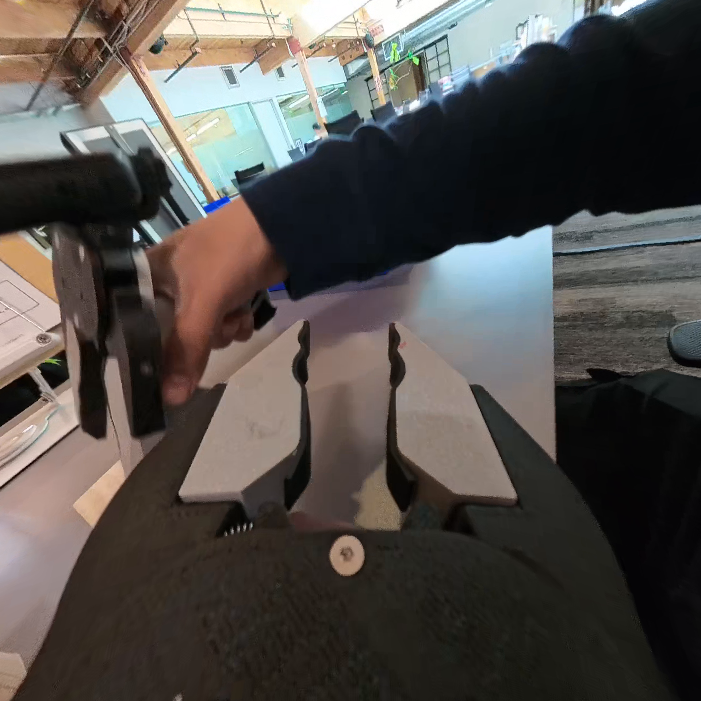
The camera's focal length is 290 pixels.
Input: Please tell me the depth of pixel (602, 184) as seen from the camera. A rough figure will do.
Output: The depth is 19 centimetres.
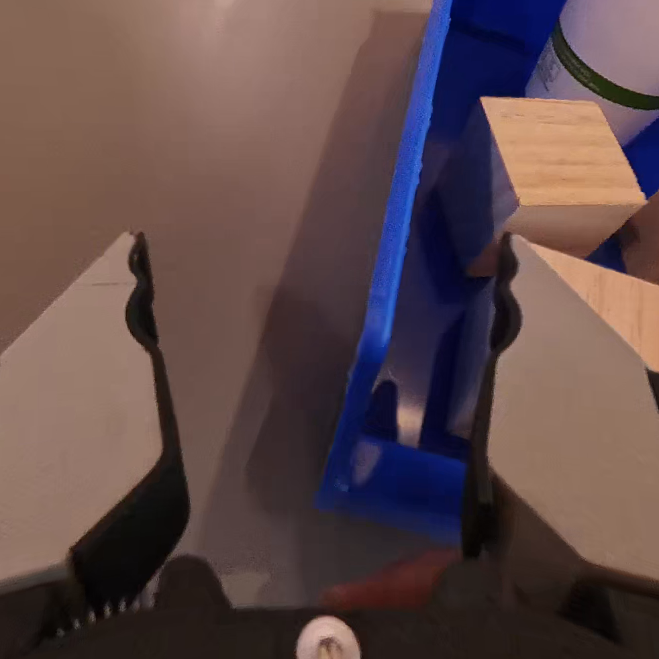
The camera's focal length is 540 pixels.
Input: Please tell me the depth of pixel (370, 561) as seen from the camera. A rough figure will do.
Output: The depth is 17 centimetres.
